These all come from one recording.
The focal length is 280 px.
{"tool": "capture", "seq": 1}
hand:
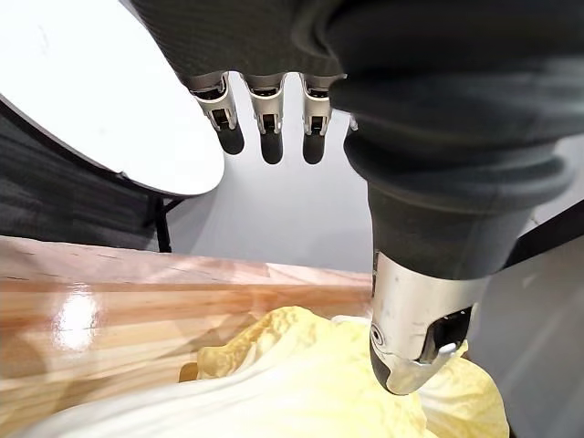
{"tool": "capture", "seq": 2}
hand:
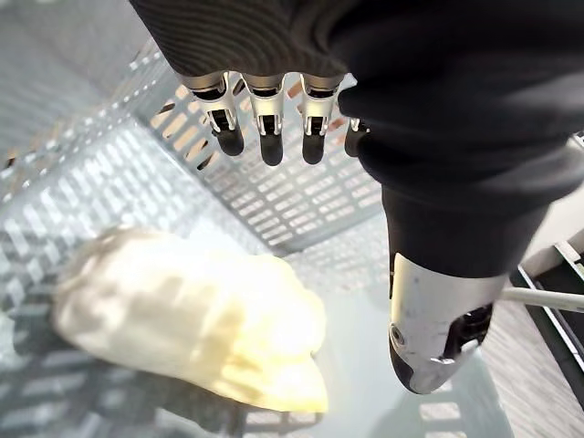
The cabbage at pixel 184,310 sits 7 inches from the camera.
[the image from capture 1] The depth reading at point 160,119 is 22 inches.
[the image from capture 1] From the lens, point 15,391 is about 4 inches away.
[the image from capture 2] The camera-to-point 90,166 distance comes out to 10 inches.
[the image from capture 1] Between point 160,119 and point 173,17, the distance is 23 inches.
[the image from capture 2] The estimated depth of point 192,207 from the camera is 13 inches.
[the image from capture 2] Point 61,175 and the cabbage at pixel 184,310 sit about 6 inches from each other.
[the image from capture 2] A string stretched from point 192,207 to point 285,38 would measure 12 inches.
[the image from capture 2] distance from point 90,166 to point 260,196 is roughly 7 inches
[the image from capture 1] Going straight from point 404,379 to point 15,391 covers 5 inches.
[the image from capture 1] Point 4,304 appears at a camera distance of 3 inches.
